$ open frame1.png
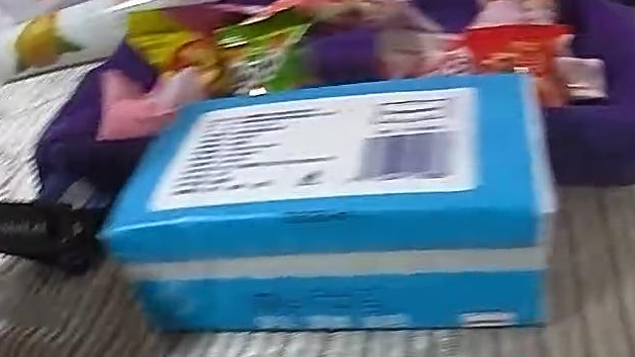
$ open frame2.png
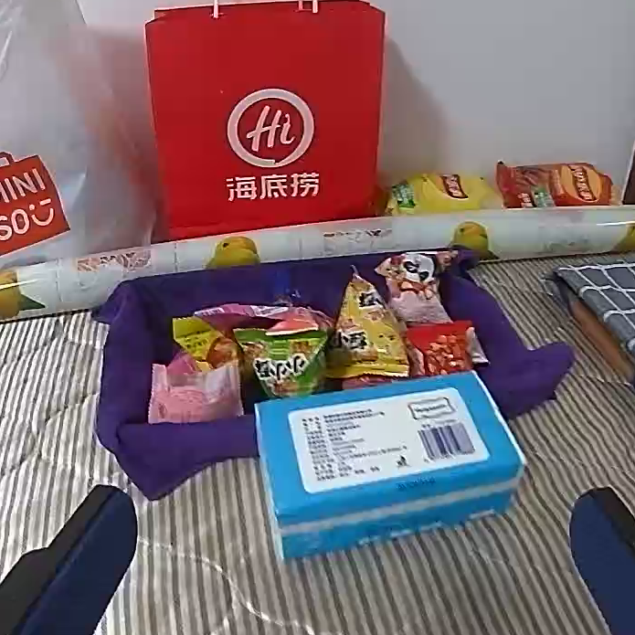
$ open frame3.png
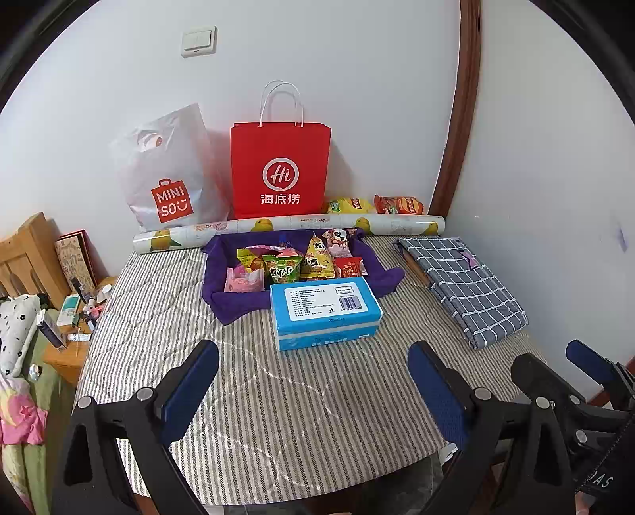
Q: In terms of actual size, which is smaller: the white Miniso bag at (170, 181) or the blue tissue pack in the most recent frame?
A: blue tissue pack
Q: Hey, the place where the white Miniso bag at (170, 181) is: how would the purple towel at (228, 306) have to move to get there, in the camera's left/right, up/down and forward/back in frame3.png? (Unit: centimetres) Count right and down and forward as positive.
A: [-17.5, -25.7, 6.4]
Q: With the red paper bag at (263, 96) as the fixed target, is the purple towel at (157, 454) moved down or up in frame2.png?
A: up
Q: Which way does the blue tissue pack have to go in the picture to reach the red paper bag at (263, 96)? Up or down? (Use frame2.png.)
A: up
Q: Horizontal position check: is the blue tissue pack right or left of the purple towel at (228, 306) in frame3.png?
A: right
